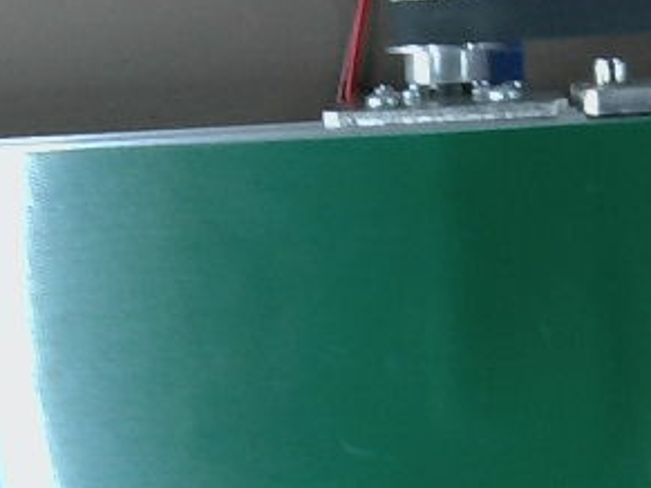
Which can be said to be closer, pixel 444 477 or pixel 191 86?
pixel 444 477

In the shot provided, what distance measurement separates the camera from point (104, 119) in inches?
11.18

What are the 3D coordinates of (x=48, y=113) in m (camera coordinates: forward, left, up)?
(0.285, 0.074, 0.035)

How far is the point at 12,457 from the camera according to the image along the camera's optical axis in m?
0.23

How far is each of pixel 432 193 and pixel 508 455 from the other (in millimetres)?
59

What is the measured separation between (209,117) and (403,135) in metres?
0.09

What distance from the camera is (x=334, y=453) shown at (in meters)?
0.23

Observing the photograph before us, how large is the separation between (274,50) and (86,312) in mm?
90

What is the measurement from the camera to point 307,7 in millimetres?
272

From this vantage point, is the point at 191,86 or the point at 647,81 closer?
the point at 647,81

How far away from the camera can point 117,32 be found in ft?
0.92

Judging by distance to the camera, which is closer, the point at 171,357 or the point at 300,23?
the point at 171,357

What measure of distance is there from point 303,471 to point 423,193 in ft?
0.22

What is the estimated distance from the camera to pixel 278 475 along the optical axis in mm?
227

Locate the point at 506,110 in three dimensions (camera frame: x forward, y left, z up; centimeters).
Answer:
(20.5, -3.6, 2.6)

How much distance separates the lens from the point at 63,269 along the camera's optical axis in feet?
0.74

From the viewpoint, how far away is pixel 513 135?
0.678 ft

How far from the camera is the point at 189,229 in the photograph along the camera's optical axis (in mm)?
220

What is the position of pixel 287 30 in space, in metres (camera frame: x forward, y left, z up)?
(0.274, 0.010, 0.056)

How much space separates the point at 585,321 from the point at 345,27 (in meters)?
0.11

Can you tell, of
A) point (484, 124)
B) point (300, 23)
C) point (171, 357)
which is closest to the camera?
point (484, 124)

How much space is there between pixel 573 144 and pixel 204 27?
4.47 inches

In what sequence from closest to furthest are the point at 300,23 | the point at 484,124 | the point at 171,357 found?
the point at 484,124 → the point at 171,357 → the point at 300,23
